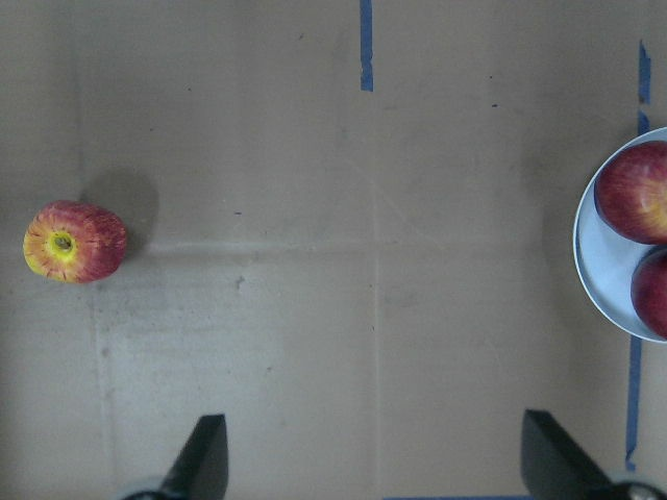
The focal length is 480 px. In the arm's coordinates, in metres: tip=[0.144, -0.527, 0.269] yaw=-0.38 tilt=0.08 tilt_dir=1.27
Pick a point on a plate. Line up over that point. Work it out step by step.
Plate: pixel (608, 257)
Where the gripper would land: (354, 308)
Gap right in the image ≈ 0.218 m
Gap up in the image ≈ 0.040 m
Image right, in the arm's axes = (cos(yaw), sin(yaw)) = (cos(-0.38), sin(-0.38)) = (0.929, -0.371)
Image up, in the arm's axes = (-sin(yaw), cos(yaw)) = (0.371, 0.929)
Move = gap right * image right + gap up * image up = 0.218 * (0.929, -0.371) + 0.040 * (0.371, 0.929) = (0.217, -0.044) m
Target = tip + move = (0.144, -0.527) + (0.217, -0.044) = (0.361, -0.571) m
Length of the move = sqrt(0.217^2 + (-0.044)^2) = 0.221 m
Lined up to begin with (within 0.02 m)? 0.221 >= 0.02, so no
